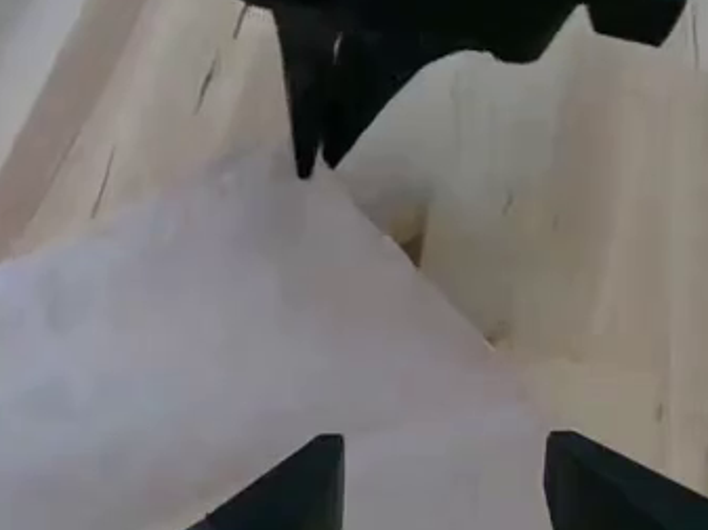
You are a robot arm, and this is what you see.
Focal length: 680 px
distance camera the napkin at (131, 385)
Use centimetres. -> Approximately 23.0cm.
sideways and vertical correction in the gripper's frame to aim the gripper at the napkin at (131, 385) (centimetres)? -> You'd move 9.7cm to the left and 3.5cm down.
